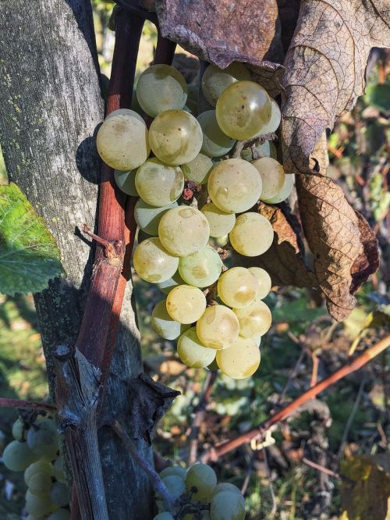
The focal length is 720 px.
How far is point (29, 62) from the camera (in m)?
0.227
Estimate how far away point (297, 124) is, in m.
0.223
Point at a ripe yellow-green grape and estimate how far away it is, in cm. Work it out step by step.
Pixel: (123, 141)
Edges: (121, 112), (125, 171)
Size in pixels = √((125 − 121)² + (171 − 112)²) = 59 px
Real size ≈ 1.8 cm
Distance = focal length × real size / size in pixels = 720 × 1.8 / 59 = 22.0 cm
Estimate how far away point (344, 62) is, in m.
0.228
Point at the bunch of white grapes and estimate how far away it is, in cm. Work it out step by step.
Pixel: (200, 222)
Edges: (174, 68), (228, 375)
Size in pixels = √((228 − 174)² + (375 − 68)²) = 312 px
Real size ≈ 10.1 cm
Distance = focal length × real size / size in pixels = 720 × 10.1 / 312 = 23.3 cm
